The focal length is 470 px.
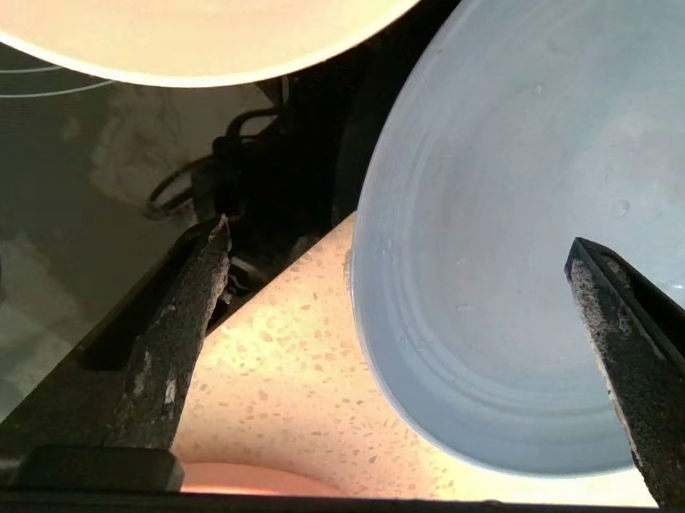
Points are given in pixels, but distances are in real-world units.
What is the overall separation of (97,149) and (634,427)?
151 mm

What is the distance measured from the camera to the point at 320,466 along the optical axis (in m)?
0.20

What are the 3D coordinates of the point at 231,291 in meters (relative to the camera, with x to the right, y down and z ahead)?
(-0.037, 0.012, 0.158)

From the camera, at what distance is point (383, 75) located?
0.14 m

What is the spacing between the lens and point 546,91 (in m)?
0.15

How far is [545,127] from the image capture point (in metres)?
0.15

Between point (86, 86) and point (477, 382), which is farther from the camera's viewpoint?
point (477, 382)

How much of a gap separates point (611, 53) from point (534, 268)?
0.07 meters

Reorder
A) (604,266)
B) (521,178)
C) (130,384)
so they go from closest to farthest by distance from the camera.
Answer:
(130,384) < (604,266) < (521,178)

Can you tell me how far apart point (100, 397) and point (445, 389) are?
13.1 cm

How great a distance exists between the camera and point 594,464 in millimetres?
183

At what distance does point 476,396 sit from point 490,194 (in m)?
0.08

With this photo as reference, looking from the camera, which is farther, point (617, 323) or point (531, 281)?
point (531, 281)

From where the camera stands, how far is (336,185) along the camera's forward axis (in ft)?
0.49

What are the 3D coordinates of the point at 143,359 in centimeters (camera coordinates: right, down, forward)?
(-3.3, 1.7, 7.9)

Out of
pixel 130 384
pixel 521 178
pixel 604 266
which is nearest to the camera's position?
pixel 130 384

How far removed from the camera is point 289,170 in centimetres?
14.7

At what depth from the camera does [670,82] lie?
0.490ft

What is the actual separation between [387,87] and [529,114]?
4.8 cm

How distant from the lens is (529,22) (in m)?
0.13

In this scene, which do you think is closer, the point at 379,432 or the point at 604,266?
the point at 604,266

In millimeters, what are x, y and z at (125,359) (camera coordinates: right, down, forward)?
(-36, 17, 77)

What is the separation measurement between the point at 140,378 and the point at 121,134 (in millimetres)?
86
